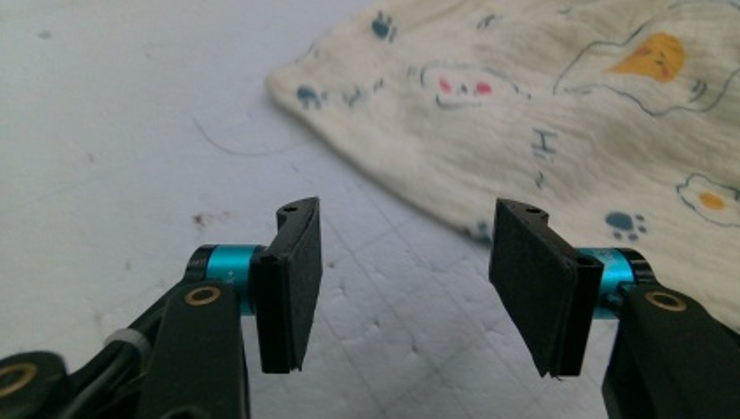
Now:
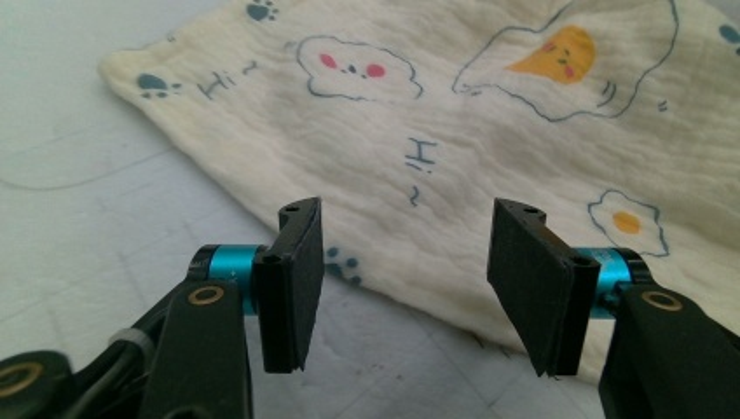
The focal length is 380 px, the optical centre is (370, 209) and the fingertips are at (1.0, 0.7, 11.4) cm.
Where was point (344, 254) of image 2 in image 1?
[485, 223]
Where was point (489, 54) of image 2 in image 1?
[581, 65]
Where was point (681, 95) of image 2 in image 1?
out of view
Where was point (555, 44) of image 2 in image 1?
[650, 48]
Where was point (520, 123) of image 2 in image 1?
[628, 117]
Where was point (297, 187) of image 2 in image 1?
[443, 177]
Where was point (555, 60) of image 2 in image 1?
[653, 61]
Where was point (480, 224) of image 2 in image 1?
[590, 203]
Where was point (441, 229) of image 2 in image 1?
[562, 207]
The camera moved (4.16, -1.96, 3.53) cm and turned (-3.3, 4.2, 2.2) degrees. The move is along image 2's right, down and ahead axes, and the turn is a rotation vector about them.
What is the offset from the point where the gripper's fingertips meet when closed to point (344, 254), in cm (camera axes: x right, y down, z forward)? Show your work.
Match in image 1: (485, 223)
Lens distortion: small
Corrected for the turn = (485, 223) rotated by (3.3, -4.2, -2.2) degrees = (455, 197)
Parallax in x = 455 − 344 = 111 px
Pixels from centre = 455 − 370 = 85 px
Depth = (focal length × move right − pixels from centre × move ahead) / parallax = (380 × 4.16 − 85 × 3.53) / 111 = (1580.8 − 300.05) / 111 = 1280.75 / 111 = 11.5 cm
Right of the camera = (x − centre x) × depth / focal length = (344 − 370) × 11.5 / 380 = -0.8 cm
Down from the camera = (y − centre y) × depth / focal length = (254 − 209) × 11.5 / 380 = 1.4 cm
Offset = (right, down, depth) − fingertips = (-0.8, 1.4, 11.5) − (1.0, 0.7, 11.4) = (-1.8, 0.7, 0.1) cm
Would the fingertips close on that exact spot? yes
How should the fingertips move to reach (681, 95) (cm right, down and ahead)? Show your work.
Match in image 1: out of view, so can't triangulate
Depth ≈ 17.1 cm
Right of the camera ≈ 14.2 cm
Down from the camera ≈ -5.2 cm
Offset = (right, down, depth) − fingertips = (14.2, -5.2, 17.1) − (1.0, 0.7, 11.4) = (13.2, -5.9, 5.7) cm
Would the fingertips close on that exact spot? no
